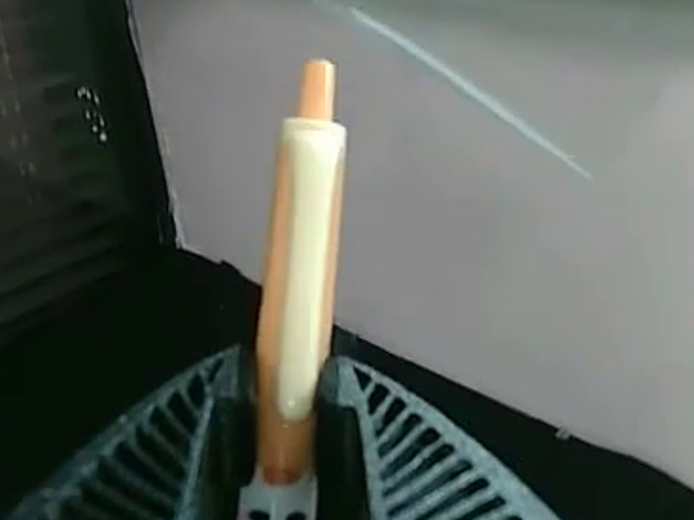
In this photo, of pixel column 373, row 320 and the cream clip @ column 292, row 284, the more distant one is pixel column 373, row 320.
